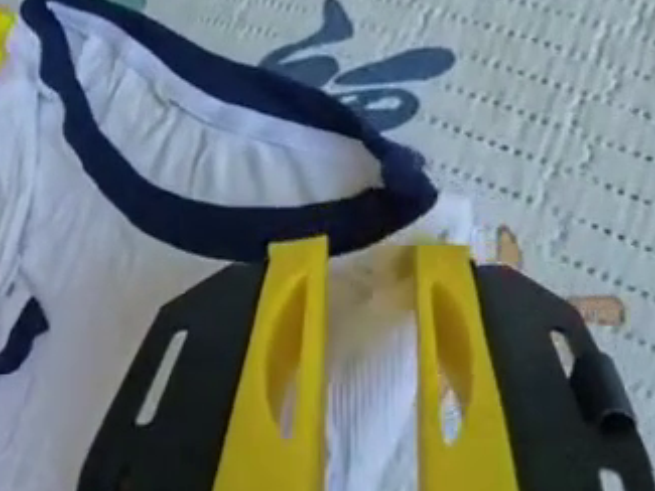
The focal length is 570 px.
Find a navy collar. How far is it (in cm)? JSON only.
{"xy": [404, 196], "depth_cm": 18.1}
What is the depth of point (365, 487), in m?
0.18
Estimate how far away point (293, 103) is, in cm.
20.4
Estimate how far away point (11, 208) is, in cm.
27.3
